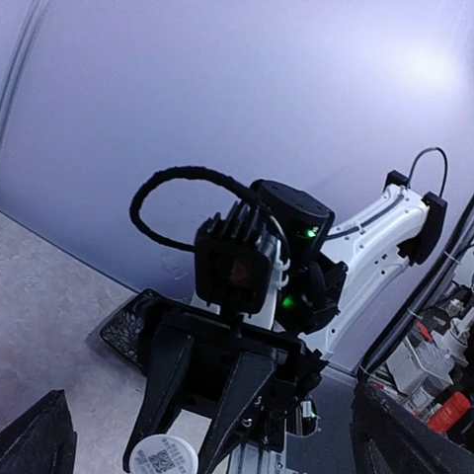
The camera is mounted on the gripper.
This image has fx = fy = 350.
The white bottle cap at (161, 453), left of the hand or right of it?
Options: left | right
left

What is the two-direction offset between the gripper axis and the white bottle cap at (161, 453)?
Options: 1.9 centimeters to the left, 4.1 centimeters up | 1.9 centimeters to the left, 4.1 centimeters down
1.9 centimeters to the left, 4.1 centimeters down

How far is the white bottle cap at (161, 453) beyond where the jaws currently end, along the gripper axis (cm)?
0.7 centimeters.

